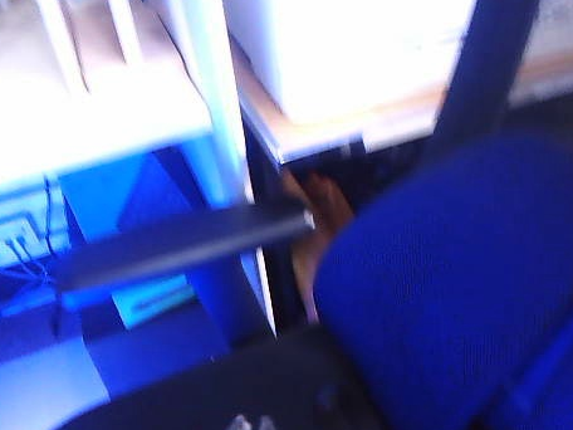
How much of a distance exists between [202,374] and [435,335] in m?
0.303

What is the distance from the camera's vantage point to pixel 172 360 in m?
0.777

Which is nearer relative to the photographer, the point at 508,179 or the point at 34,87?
the point at 508,179

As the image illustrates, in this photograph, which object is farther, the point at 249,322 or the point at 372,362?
the point at 249,322

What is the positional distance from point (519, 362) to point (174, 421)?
374 mm

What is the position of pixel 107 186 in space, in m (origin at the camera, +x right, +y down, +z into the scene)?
(-0.290, -0.046, 0.940)

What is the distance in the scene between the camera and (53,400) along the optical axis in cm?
122.5

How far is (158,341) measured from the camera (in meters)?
0.789

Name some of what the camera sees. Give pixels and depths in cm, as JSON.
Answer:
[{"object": "chair", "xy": [455, 278], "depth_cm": 44.0}]

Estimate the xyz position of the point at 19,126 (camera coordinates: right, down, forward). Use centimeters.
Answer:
(-27.3, -9.1, 59.7)

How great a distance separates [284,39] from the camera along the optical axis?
0.579 m

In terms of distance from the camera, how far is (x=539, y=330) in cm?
38.6

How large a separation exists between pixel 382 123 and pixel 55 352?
3.323 feet

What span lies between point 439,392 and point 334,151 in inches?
10.69

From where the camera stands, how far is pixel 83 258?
565 mm

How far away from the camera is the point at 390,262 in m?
0.497

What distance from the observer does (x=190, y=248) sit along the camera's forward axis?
57.6 centimetres

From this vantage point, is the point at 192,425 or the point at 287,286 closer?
the point at 192,425
